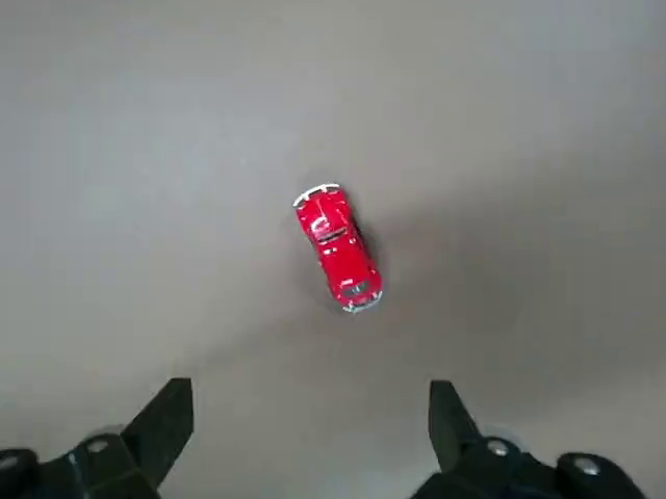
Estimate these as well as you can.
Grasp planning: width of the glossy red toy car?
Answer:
Around 41 millimetres
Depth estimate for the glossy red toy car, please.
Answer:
Around 345 millimetres
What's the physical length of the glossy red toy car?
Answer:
Around 118 millimetres
